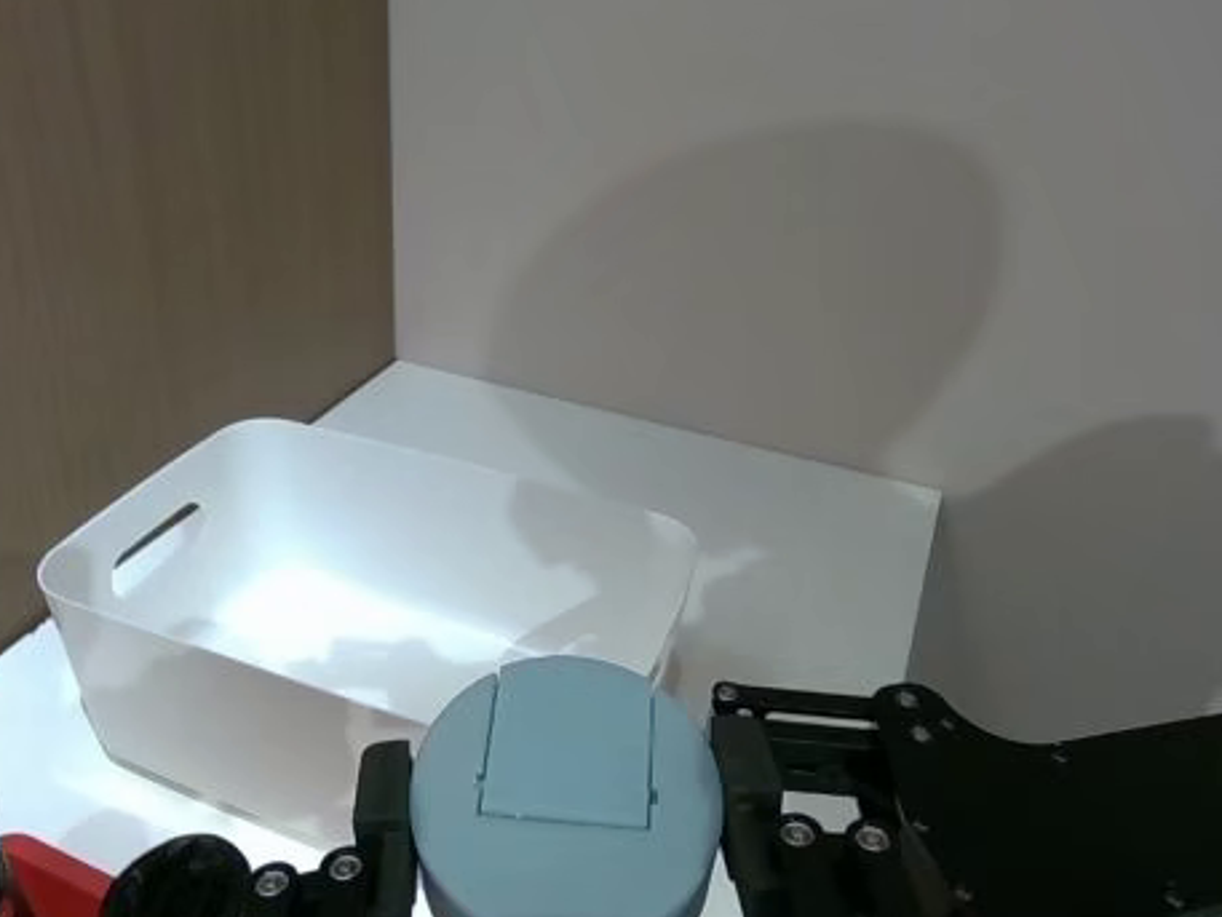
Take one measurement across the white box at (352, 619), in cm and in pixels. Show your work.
Real size ≈ 22.0 cm
Endpoints: (296, 835), (398, 447)
Size in the image = √((398 - 296)² + (835 - 447)²) = 401 px
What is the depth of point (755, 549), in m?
0.712
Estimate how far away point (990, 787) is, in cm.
22.2
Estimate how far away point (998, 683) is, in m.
0.811
